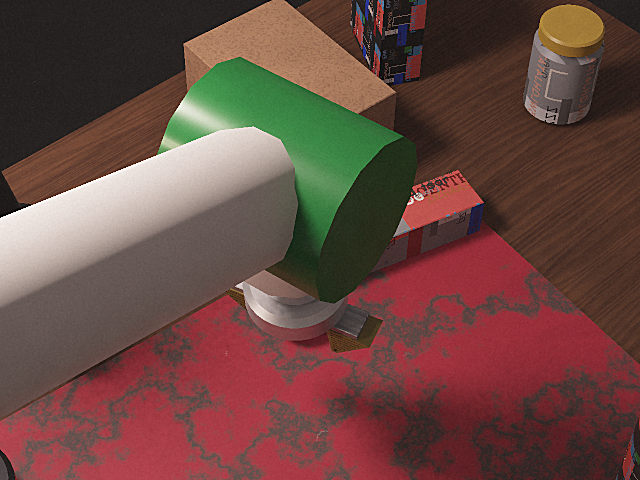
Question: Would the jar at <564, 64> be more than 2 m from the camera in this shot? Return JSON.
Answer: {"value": false}

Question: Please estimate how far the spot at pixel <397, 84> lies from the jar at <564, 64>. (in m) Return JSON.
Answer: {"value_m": 0.164}

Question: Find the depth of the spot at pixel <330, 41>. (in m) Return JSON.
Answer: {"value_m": 1.109}

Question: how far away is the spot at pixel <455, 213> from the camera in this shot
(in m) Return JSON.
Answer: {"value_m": 1.045}

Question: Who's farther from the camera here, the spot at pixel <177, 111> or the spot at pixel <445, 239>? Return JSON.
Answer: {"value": "spot at pixel <445, 239>"}

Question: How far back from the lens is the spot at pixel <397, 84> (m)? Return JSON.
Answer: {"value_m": 1.198}

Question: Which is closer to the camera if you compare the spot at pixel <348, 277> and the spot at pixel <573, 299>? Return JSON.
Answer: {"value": "spot at pixel <348, 277>"}

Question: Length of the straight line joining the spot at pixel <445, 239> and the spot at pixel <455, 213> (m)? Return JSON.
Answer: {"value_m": 0.030}

